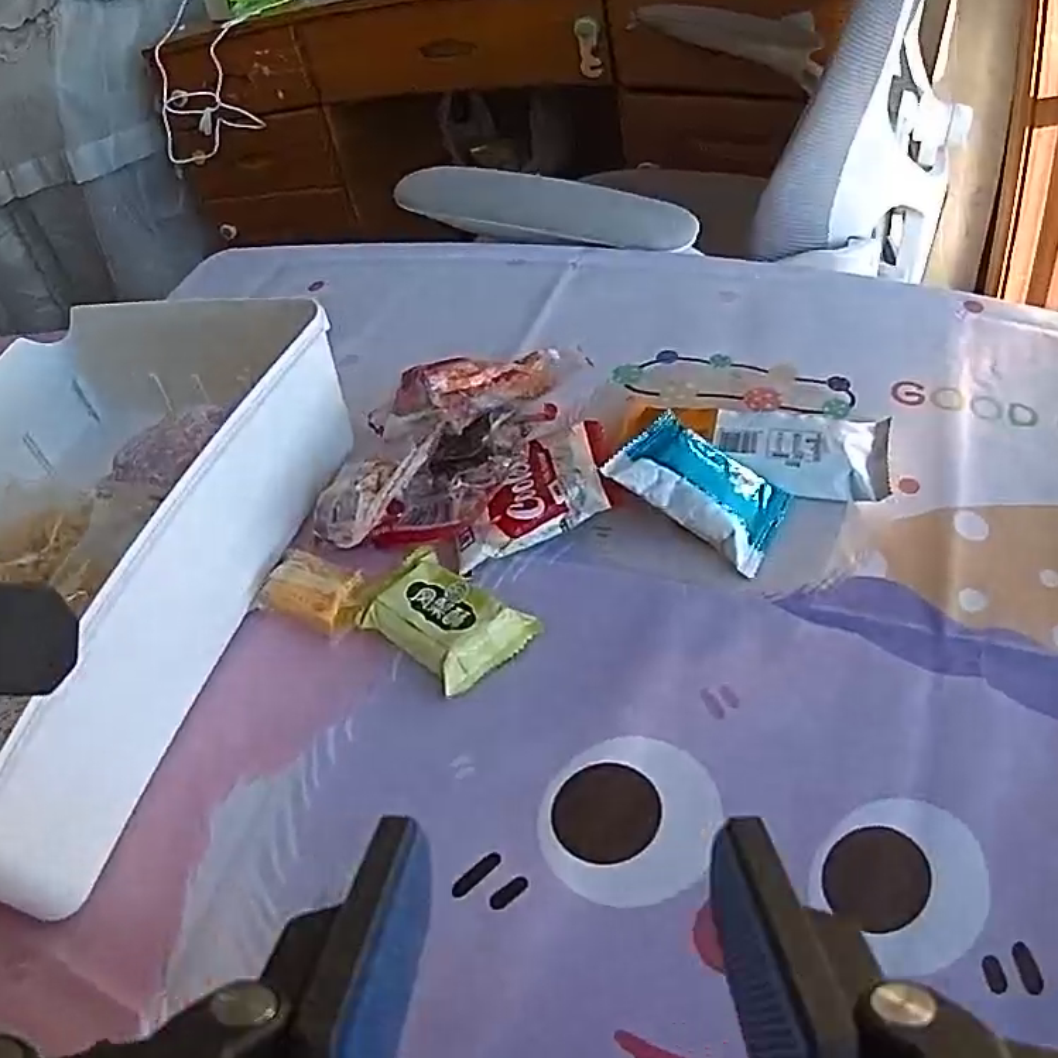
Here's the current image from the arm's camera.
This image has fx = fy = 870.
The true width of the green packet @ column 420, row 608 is 4.1cm.
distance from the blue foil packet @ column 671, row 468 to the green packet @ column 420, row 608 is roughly 12.3cm
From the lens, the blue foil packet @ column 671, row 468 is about 36.7cm away.
